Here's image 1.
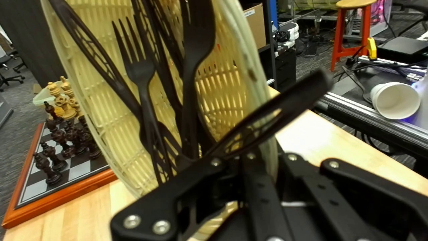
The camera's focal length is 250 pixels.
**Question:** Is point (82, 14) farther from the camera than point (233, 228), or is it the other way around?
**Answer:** Point (82, 14), it's more distant.

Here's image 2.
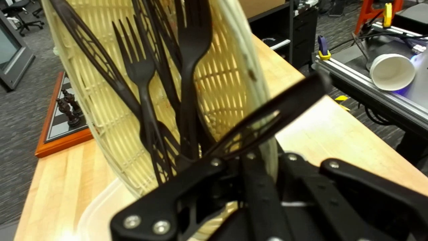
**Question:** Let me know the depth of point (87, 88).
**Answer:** 20.3 cm or so.

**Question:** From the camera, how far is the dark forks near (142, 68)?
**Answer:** Around 19.7 cm.

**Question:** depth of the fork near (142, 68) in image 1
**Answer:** Roughly 19.9 cm from the viewpoint.

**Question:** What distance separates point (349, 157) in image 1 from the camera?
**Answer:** It's about 38.9 cm away.

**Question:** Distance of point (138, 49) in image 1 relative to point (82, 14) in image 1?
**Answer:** Looks like 4.8 cm.

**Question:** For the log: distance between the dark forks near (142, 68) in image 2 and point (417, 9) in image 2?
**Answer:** It comes to 98.5 cm.

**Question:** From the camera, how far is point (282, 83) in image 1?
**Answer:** That's 208.2 cm.

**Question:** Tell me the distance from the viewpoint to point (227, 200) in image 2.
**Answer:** I'd say 12.4 cm.

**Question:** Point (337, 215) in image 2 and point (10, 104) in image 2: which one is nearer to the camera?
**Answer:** I'd say point (337, 215) in image 2.

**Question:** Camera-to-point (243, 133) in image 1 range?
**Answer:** Around 12.3 cm.

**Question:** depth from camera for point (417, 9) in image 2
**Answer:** 79.5 cm or so.

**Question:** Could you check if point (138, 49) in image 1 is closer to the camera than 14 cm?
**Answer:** no

